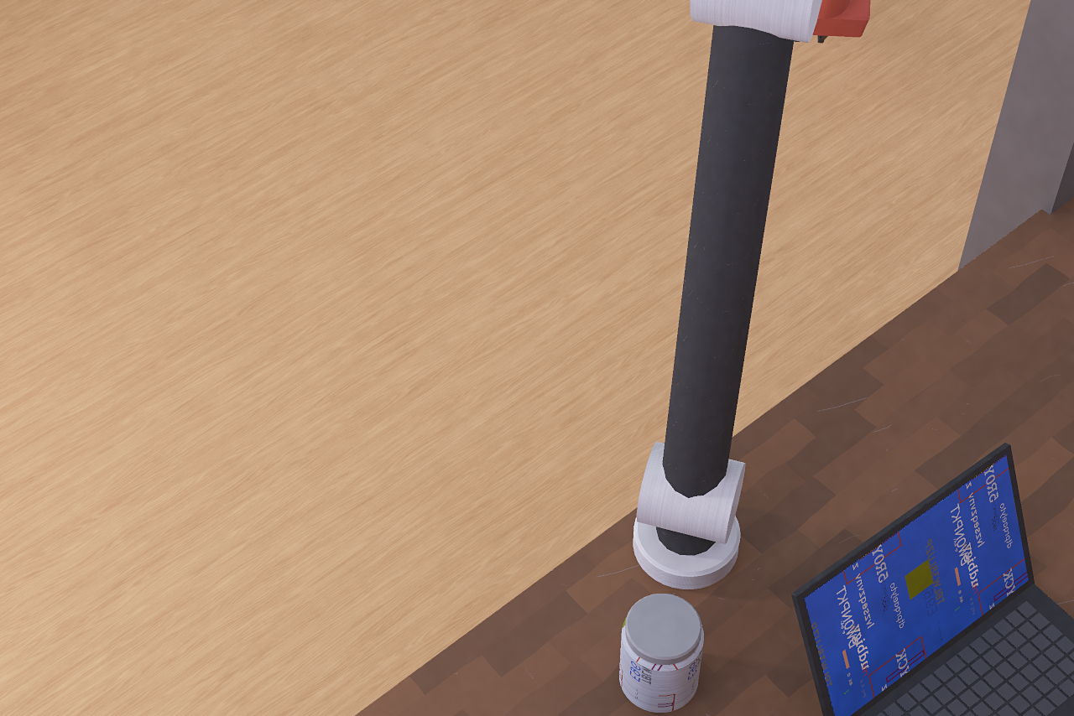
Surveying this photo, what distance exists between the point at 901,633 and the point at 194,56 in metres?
2.37

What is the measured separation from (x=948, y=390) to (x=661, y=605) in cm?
55.5

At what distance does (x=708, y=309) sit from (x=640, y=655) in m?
0.38

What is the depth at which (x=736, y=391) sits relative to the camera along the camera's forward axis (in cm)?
172.7

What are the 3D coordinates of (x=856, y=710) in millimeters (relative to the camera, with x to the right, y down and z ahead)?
(342, 378, 1784)

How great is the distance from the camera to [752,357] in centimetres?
307.0

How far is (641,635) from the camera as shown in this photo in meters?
1.74

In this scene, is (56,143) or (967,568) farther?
(56,143)

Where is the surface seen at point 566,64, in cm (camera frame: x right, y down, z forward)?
(6.5, -63.7, 360.5)

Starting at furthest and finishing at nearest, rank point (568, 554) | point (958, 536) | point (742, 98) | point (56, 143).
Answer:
point (56, 143) > point (568, 554) > point (958, 536) > point (742, 98)

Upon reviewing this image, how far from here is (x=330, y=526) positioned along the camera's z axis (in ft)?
9.31

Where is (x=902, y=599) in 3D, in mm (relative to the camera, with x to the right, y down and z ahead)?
(390, 258, 1777)

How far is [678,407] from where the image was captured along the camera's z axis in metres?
1.74

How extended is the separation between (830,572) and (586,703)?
1.029 feet

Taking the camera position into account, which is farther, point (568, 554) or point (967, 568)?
point (568, 554)

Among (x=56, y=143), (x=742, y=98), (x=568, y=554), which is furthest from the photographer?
(x=56, y=143)

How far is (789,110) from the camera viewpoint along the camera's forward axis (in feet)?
11.49

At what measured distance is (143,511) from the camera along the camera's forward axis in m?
2.86

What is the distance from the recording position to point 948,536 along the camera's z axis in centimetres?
179.0

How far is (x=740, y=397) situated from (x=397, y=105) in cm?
103.8

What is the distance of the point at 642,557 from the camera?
1.91 m

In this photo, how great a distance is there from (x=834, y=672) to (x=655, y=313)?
4.781 ft

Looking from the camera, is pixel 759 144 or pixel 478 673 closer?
pixel 759 144
